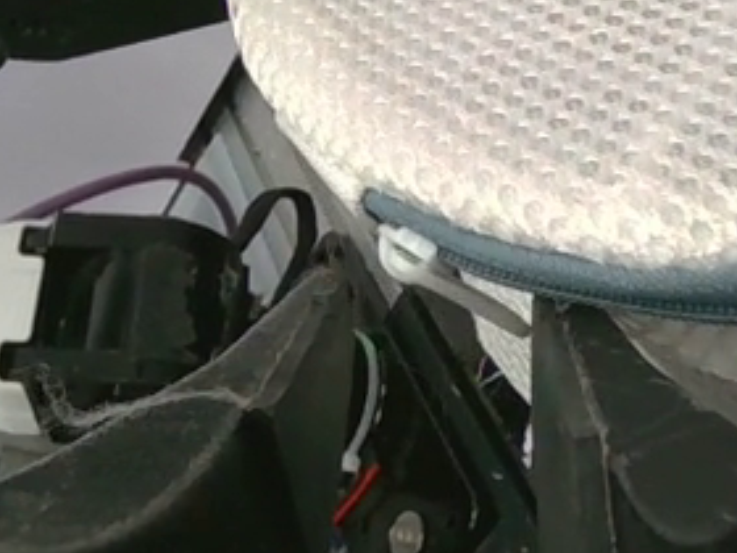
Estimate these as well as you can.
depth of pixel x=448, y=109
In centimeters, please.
roughly 14.2 centimeters
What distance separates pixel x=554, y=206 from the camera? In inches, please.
roughly 4.9 inches
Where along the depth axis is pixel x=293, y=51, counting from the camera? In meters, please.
roughly 0.159 meters
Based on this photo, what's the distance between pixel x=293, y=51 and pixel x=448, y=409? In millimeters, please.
roughly 310 millimeters
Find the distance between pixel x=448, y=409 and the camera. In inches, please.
roughly 17.9 inches
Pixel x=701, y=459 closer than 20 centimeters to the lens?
yes
